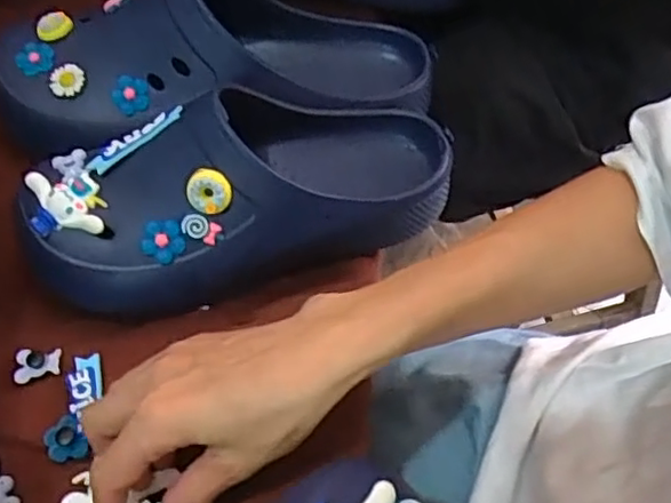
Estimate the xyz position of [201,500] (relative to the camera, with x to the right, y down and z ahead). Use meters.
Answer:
(-0.063, 0.117, 0.332)

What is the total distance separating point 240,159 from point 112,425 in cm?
15.3

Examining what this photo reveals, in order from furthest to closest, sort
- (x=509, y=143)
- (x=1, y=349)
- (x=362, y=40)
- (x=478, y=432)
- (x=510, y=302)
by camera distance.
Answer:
(x=509, y=143), (x=362, y=40), (x=478, y=432), (x=1, y=349), (x=510, y=302)

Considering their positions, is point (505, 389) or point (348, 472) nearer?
point (348, 472)

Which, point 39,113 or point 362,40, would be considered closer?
point 39,113

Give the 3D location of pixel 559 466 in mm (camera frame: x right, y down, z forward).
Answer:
(133, 128, 425)

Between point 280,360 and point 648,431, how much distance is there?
0.23m

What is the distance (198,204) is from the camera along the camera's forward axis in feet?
1.27

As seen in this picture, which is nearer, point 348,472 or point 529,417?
point 348,472

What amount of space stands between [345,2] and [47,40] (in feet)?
0.81

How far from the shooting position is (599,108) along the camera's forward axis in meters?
0.56

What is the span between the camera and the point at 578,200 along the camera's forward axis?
37.4 cm

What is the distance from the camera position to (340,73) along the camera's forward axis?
0.53 meters

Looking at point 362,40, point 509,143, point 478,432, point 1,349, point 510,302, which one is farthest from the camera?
point 509,143

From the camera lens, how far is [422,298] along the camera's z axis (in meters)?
0.34

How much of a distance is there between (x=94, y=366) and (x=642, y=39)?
44.8 centimetres

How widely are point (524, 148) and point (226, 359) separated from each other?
35.5 cm

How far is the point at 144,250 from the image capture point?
1.309ft

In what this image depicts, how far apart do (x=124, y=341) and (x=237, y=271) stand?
80 millimetres

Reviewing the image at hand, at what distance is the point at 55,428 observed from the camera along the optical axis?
0.38m

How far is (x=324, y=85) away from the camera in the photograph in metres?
0.54

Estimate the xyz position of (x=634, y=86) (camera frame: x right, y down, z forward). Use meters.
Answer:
(0.231, -0.128, 0.554)

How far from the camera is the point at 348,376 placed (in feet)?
1.04
